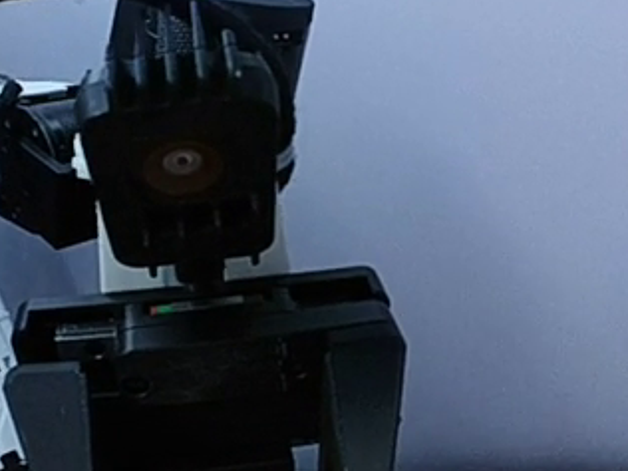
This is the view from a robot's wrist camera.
[request] Pick the nearer of the surface at x=217, y=428 and the surface at x=34, y=384.
[reply] surface at x=34, y=384
[request] Need depth of the surface at x=18, y=18 from the camera. [m]
[reply] 0.519
[request] Please report the distance between the lens and the surface at x=621, y=12. [m]
[reply] 0.535
[request] How far away does the surface at x=489, y=112 sit from the point where this was shot, in m?
[reply] 0.566
[request] How far off is the surface at x=456, y=130 from whoever took this picture, in m?
[reply] 0.571
[request] At what distance from the camera does the surface at x=88, y=336 appear, in m?
[reply] 0.172
